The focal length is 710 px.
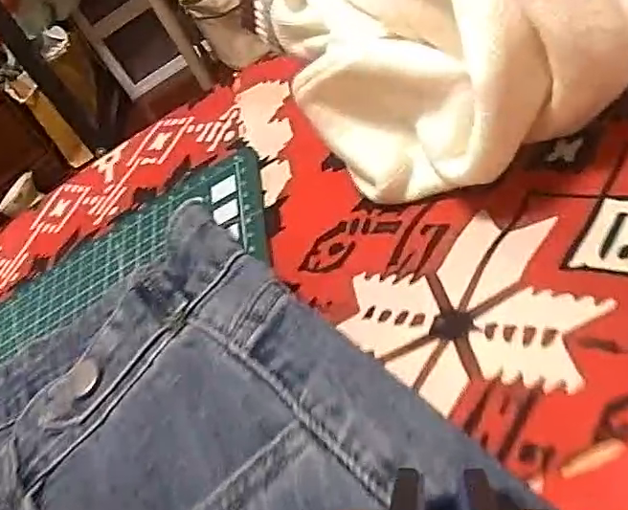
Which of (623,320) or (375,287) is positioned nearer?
(623,320)

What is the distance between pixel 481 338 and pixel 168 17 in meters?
1.111

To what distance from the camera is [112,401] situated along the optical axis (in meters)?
0.260

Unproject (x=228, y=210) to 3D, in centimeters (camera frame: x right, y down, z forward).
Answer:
(-3.9, -2.0, 32.3)

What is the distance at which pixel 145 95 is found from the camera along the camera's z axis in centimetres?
186.8

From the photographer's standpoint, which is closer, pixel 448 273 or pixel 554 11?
pixel 554 11

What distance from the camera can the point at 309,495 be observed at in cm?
19.1

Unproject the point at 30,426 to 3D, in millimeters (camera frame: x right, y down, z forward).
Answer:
(-121, 68, 277)

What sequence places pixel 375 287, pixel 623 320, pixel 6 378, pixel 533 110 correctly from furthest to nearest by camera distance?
pixel 6 378
pixel 375 287
pixel 533 110
pixel 623 320

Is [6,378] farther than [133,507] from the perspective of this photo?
Yes

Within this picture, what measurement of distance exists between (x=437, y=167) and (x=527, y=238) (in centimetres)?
3.9

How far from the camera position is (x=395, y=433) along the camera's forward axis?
19.3cm

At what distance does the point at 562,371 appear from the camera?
0.188 metres

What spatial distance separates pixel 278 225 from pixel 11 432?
14.7 cm

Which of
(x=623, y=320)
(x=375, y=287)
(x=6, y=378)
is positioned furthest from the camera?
(x=6, y=378)

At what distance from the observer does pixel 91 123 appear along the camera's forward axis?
160.7 centimetres

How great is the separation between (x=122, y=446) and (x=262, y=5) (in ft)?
0.632

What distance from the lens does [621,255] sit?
203 millimetres

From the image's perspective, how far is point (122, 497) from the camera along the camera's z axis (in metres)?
0.224

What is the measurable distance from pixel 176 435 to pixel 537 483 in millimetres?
121

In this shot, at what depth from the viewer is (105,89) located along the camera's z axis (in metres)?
1.775

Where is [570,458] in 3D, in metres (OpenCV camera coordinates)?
(0.066, 0.053, 0.170)

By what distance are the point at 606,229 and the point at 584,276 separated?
0.80 inches
